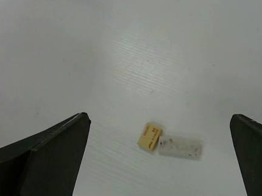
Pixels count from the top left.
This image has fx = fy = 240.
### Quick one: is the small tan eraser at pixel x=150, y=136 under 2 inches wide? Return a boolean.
true

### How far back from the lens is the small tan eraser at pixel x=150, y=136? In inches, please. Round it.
12 inches

